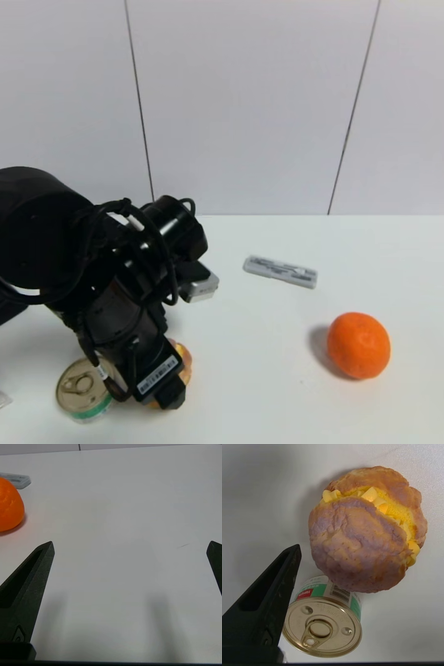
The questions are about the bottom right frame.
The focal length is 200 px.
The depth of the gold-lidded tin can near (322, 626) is 163 millimeters.
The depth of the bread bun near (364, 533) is 98 millimeters.
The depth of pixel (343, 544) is 103 millimeters.
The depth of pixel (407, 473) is 132 millimeters.
